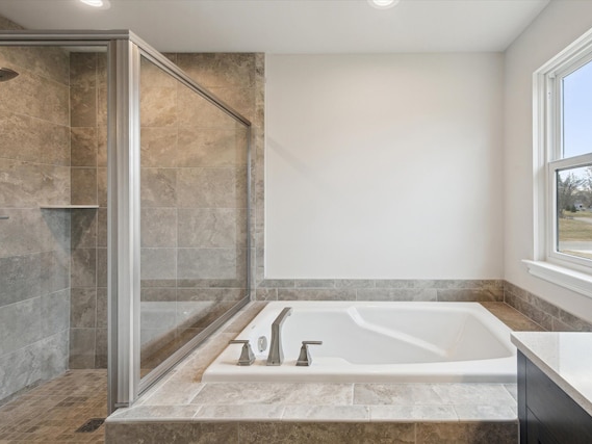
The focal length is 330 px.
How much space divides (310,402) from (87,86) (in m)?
2.55

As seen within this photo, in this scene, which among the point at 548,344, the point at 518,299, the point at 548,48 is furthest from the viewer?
the point at 518,299

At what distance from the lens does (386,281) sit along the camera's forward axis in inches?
93.7

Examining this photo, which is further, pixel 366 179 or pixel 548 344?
pixel 366 179

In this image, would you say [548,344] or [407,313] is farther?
[407,313]

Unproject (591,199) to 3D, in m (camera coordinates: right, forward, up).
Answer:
(1.43, 1.57, 0.11)

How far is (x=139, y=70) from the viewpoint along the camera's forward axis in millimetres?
1278

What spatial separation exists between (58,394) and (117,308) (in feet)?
4.86

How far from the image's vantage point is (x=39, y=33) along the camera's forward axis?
4.13ft

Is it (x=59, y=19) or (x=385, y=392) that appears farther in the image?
(x=59, y=19)

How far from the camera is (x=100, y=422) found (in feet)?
6.20

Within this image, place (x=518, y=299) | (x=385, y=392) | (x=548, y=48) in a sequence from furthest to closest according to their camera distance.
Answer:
1. (x=518, y=299)
2. (x=548, y=48)
3. (x=385, y=392)

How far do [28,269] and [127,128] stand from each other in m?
1.55

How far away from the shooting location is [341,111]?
2.40 meters

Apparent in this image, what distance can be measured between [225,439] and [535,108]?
2.29 meters

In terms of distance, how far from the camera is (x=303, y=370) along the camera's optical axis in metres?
1.32

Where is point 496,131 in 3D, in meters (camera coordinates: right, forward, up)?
(1.41, 2.31, 0.64)

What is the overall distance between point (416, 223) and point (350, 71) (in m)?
1.19

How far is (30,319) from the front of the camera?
2.17 m

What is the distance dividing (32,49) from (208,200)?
1.08 metres

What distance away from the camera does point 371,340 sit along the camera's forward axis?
7.00 feet

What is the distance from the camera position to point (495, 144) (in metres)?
2.31

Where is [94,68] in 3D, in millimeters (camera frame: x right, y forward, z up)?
(-1363, 2311, 1042)
